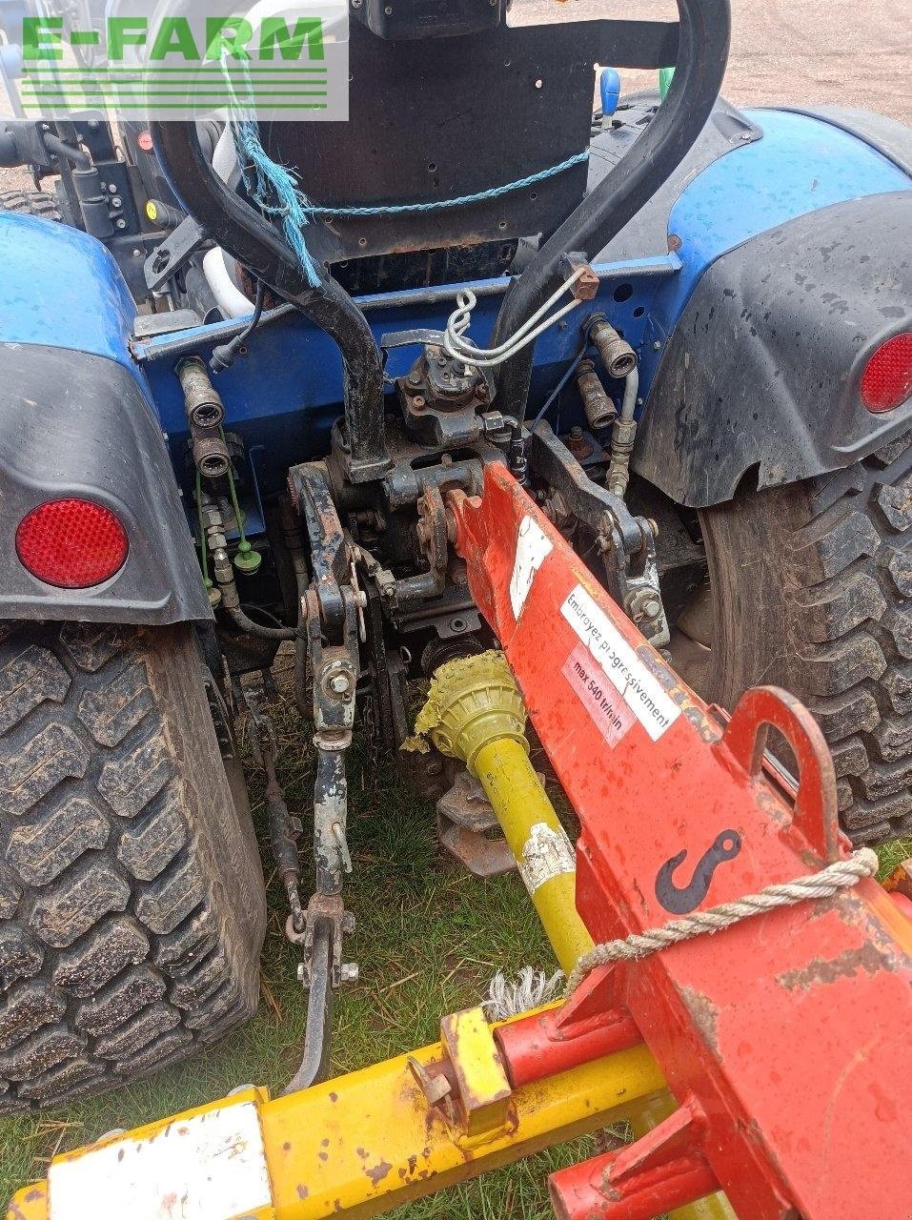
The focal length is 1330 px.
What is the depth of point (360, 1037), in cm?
162.2
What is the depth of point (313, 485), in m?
1.503
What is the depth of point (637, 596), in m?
1.428
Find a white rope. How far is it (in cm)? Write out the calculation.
Position in the image: (729, 913)
Edges: (568, 979), (878, 862)
Size in the image = √((878 − 568)² + (979 − 862)²) = 331 px
Real size ≈ 21.7 cm
Depth = focal length × real size / size in the image = 1330 × 21.7 / 331 = 87.2 cm
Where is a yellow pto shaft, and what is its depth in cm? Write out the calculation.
Position in the image: (509, 784)
Edges: (455, 660), (581, 953)
Size in the image = √((581 − 455)² + (953 − 660)²) = 319 px
Real size ≈ 34.4 cm
Depth = focal length × real size / size in the image = 1330 × 34.4 / 319 = 143.4 cm
